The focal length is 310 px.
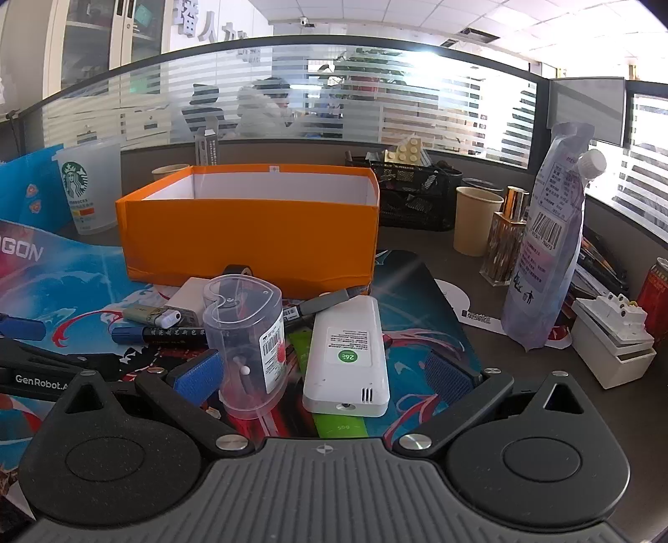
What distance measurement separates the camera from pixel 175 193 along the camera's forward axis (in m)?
0.421

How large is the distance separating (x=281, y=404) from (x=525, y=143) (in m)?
0.668

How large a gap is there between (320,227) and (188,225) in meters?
0.133

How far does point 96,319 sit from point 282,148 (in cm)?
46.3

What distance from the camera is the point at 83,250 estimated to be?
0.406m

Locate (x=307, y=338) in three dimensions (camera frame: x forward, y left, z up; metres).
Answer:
(0.257, 0.013, -0.050)

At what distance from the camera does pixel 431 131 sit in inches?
21.25

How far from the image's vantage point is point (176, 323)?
0.825ft

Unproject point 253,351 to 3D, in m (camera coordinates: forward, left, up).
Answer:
(0.158, 0.037, -0.039)

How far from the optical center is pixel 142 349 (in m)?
0.241

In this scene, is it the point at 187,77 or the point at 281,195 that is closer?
the point at 281,195

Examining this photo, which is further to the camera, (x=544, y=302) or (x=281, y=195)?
(x=281, y=195)

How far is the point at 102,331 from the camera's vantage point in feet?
0.836

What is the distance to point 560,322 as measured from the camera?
0.277m

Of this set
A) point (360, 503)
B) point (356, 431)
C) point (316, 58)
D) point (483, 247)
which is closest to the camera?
point (360, 503)

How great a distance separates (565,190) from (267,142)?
0.532 meters

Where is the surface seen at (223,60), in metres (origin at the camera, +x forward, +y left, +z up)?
(0.499, 0.205, 0.444)

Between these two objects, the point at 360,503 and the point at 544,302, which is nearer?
the point at 360,503

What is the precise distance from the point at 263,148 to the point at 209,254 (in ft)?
1.208

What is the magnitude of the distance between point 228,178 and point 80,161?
0.296 metres

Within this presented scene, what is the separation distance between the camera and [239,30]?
270.1cm

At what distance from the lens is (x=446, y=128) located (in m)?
0.532

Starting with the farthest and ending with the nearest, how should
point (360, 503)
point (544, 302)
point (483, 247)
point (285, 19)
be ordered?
point (285, 19) > point (483, 247) > point (544, 302) > point (360, 503)
